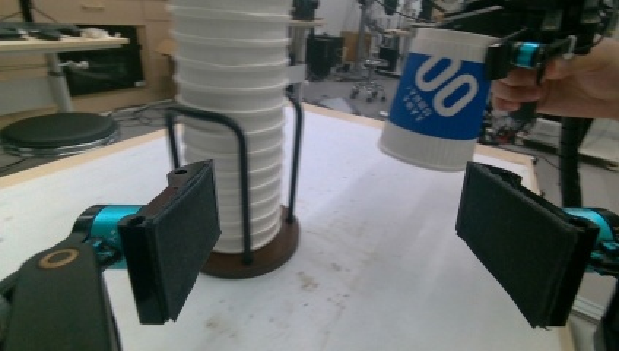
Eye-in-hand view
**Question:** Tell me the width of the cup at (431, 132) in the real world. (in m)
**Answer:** 0.061 metres

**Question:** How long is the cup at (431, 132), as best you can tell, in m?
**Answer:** 0.089 metres

